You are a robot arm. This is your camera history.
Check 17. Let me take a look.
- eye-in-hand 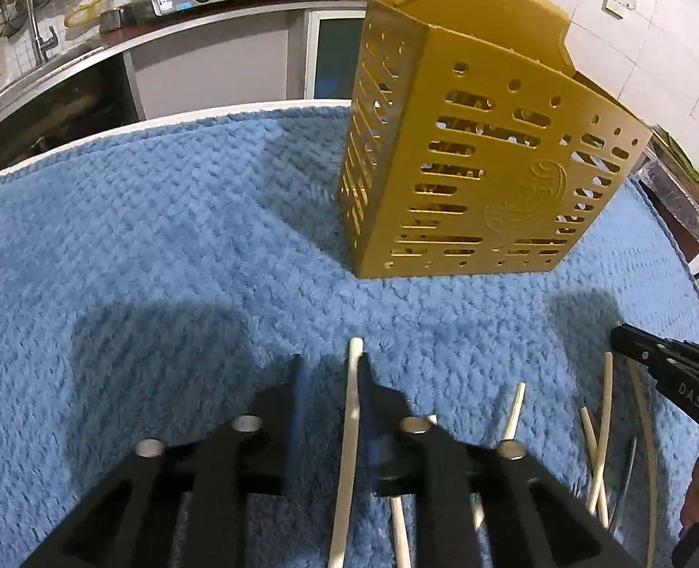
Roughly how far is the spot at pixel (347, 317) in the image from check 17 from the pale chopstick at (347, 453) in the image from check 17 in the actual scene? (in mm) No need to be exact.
66 mm
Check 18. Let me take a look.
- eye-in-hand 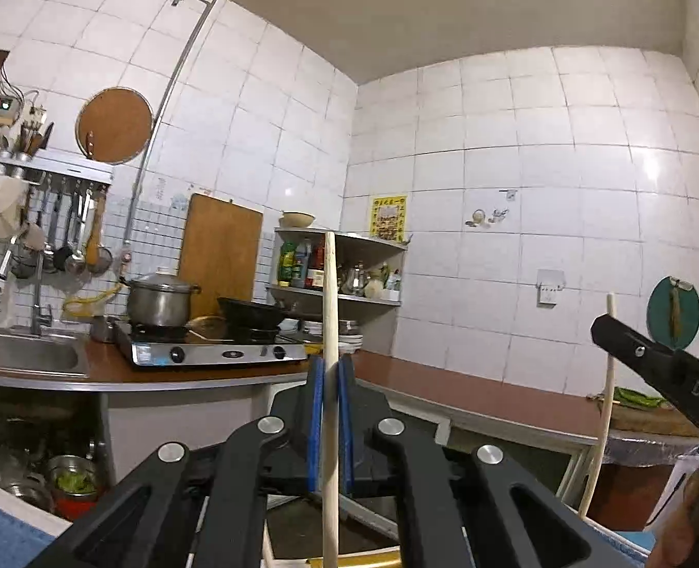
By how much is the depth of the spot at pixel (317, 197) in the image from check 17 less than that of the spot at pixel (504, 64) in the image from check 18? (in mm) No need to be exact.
1285 mm
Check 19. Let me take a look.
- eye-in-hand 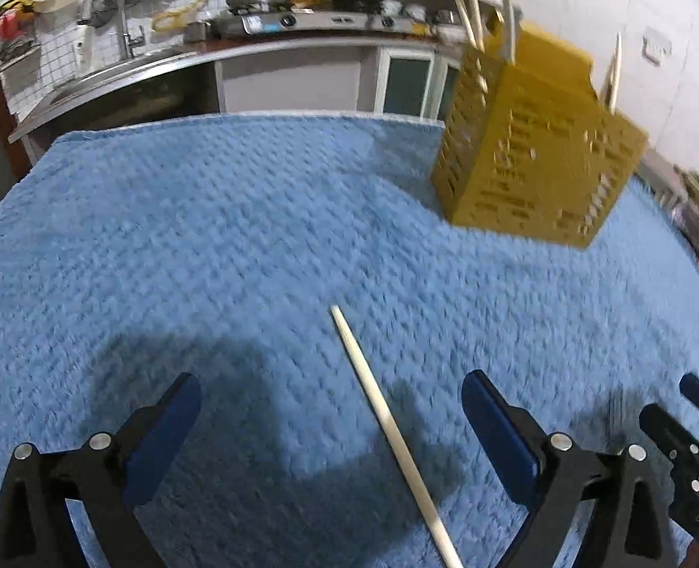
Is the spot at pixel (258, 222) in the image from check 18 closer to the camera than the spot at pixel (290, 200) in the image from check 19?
no
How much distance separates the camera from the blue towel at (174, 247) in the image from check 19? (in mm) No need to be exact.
187 mm
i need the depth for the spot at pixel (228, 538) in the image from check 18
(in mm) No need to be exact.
42 mm
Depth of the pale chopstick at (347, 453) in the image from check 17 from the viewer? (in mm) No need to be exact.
121 mm
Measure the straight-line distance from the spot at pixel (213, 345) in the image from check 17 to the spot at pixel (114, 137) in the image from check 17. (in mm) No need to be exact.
237 mm
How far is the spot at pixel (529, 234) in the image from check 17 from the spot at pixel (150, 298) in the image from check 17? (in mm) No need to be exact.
212 mm
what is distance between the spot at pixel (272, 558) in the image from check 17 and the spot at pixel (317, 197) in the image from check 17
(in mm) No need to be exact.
203 mm
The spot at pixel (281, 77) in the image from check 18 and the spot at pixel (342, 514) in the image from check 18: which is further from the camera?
the spot at pixel (281, 77) in the image from check 18
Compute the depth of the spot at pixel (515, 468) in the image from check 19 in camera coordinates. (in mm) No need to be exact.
70 mm
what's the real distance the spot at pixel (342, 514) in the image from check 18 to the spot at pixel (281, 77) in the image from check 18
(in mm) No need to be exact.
2417 mm
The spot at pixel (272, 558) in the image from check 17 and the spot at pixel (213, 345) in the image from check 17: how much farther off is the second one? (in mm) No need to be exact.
47 mm
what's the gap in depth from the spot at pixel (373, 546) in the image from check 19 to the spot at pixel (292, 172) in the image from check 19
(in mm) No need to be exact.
151 mm
